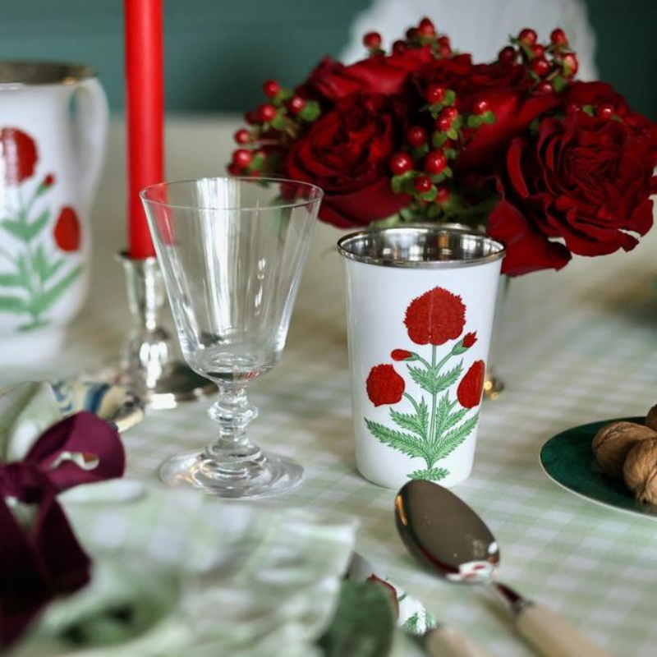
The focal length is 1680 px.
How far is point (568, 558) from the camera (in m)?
0.72
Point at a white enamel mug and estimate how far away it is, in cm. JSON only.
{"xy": [419, 347], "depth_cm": 76.0}
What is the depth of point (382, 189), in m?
0.88
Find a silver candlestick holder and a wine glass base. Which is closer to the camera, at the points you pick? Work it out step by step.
Silver candlestick holder: at (153, 343), depth ≈ 94.0 cm
Wine glass base: at (233, 480), depth ≈ 79.6 cm
Compare the depths: 79.6 < 94.0
Closer to the camera: wine glass base
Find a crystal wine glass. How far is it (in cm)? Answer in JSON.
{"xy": [232, 310], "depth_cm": 78.2}
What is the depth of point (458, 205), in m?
0.89
